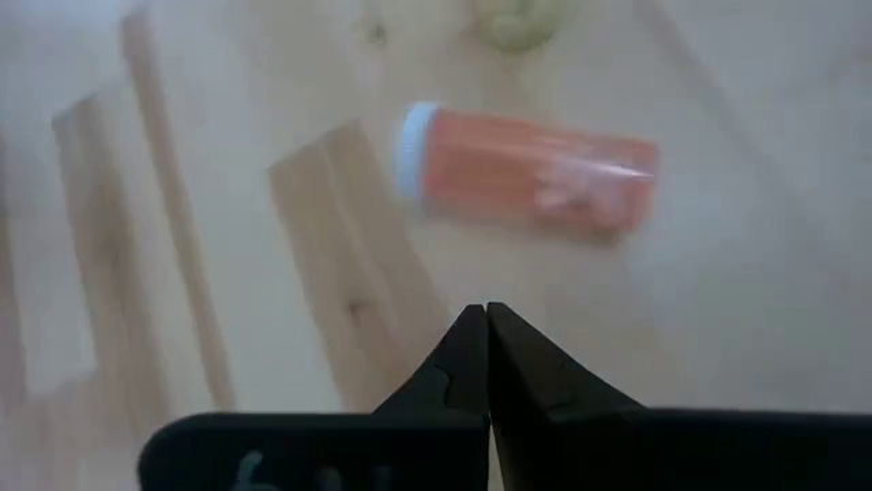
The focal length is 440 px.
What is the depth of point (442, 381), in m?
0.067
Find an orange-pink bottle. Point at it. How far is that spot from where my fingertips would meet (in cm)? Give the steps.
Where the fingertips would meet: pixel (485, 325), depth ≈ 10.9 cm
Orange-pink bottle: pixel (485, 165), depth ≈ 12.6 cm
Ahead = object depth − fingertip depth = 12.6 − 10.9 = 1.7 cm
Right of the fingertips ≈ 0.2 cm
Down from the fingertips ≈ -4.2 cm
Distance = √(ahead² + right² + down²) = √(1.7² + 0.2² + (-4.2)²) = 4.5 cm
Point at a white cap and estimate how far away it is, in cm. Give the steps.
Position in the image: (410, 141)
Edge pixels: (403, 197), (421, 103)
Size in the image = √((421 − 403)² + (197 − 103)²) = 96 px
Real size ≈ 3.0 cm
Depth = focal length × real size ÷ size in the image = 440 × 3.0 ÷ 96 = 13.8 cm
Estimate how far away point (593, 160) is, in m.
0.119
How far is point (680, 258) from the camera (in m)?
0.118
